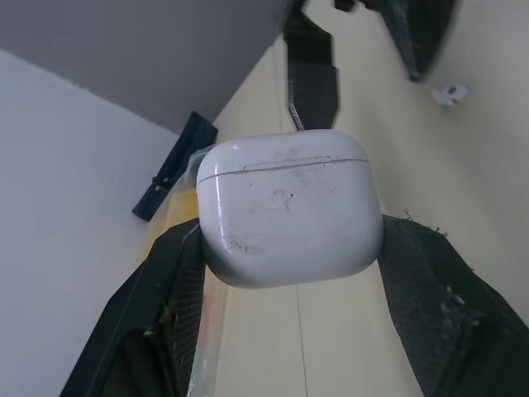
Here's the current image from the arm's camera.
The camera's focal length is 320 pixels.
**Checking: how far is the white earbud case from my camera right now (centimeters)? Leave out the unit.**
8.7

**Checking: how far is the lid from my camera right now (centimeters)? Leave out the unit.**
9.4

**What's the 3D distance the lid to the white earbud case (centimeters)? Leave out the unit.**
1.8

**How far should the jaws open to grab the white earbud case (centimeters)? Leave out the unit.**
5.1

